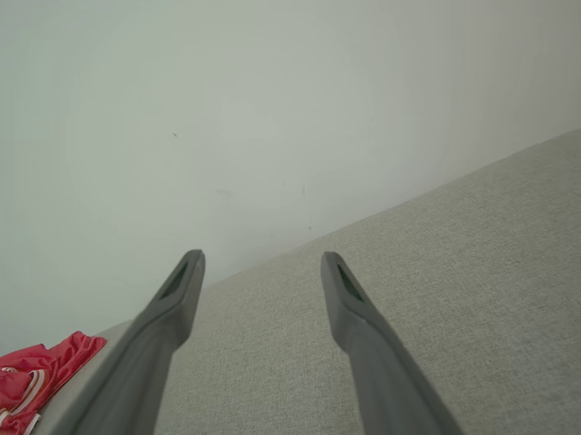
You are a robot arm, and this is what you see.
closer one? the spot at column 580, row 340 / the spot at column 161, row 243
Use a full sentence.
In this photo, of the spot at column 580, row 340 and the spot at column 161, row 243, the one closer to the camera is the spot at column 580, row 340.

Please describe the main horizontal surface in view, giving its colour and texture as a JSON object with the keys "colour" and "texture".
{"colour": "grey", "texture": "fabric-like"}

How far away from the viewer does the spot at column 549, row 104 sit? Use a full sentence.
The spot at column 549, row 104 has a depth from the camera of 59.1 centimetres.

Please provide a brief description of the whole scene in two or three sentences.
Two dark grey gripper fingers extend over a plain, greyish surface with a fabric-like texture. A crumpled red cloth item with some white detailing lies at the lower left, partly outside the frame. A pale, mostly bare wall rises behind the surface.

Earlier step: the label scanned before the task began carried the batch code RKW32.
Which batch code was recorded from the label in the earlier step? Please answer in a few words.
Batch code RKW32

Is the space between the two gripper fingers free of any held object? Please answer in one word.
Yes

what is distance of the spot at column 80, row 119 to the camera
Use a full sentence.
Along the camera's viewing axis, the spot at column 80, row 119 is 63.6 centimetres out.

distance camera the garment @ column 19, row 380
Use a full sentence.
The camera sees the garment @ column 19, row 380 at a depth of 38.3 centimetres.

